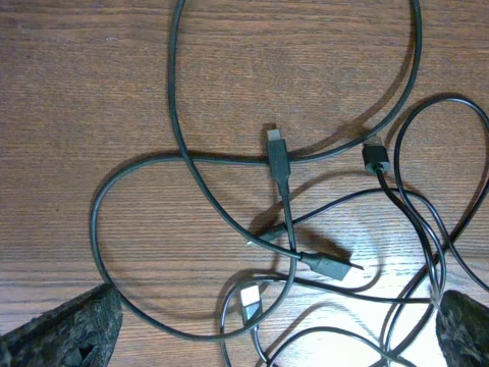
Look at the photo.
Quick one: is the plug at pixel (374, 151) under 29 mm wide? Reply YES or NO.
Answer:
YES
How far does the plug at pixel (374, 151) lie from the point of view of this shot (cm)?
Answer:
21 cm
